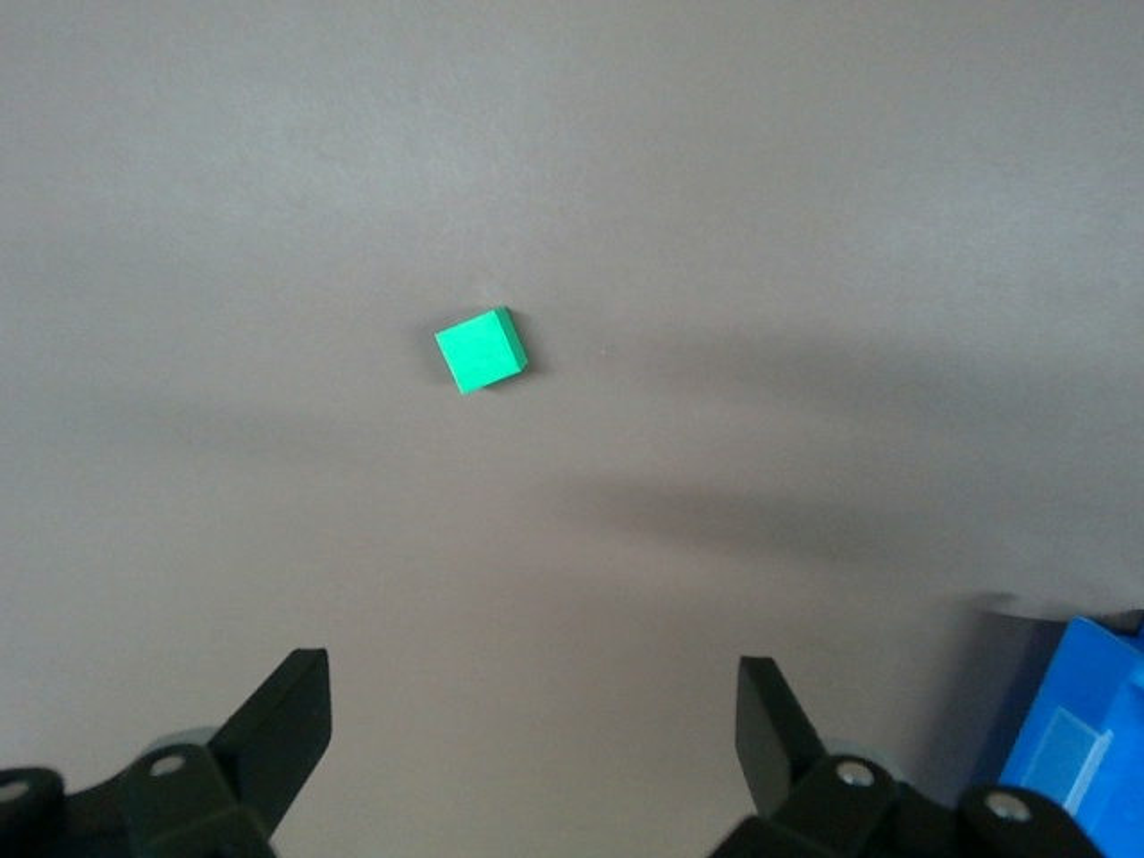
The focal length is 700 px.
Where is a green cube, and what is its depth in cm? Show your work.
Position in the image: (481, 349)
Opposite edges: (447, 365), (518, 336)
Span in the image = √((518 − 447)² + (365 − 336)²) = 77 px
True span ≈ 4.0 cm
Depth = focal length × true span / span in the image = 700 × 4.0 / 77 = 36.4 cm
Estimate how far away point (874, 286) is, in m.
0.365
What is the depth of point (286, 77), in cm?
36.0
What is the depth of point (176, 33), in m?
0.358
